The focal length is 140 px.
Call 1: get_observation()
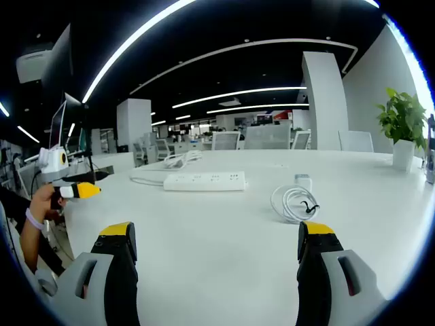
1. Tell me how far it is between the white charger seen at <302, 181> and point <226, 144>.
Around 168cm, point to point.
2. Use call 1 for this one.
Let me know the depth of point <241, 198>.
The camera is 30cm from point <241, 198>.
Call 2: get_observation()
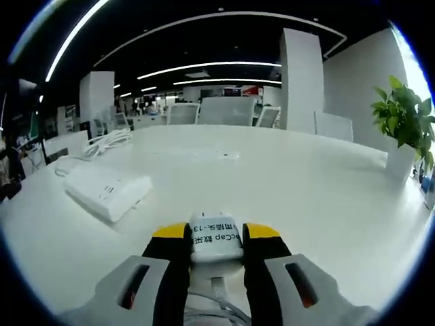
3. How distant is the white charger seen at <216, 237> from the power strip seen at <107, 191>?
My estimate is 17cm.
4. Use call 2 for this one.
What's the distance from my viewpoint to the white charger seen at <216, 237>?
It's roughly 9cm from the lens.
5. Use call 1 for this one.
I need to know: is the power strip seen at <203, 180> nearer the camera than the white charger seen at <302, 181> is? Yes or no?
no
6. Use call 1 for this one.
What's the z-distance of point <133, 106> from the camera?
Looks like 388cm.
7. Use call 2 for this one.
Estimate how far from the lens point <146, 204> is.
Somewhere near 19cm.
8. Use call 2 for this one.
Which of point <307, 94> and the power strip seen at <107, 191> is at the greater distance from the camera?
Point <307, 94> is farther.
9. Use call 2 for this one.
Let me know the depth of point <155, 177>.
Looks like 26cm.
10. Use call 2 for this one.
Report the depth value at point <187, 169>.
Roughly 31cm.
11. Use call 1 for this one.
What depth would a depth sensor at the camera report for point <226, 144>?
Its depth is about 192cm.
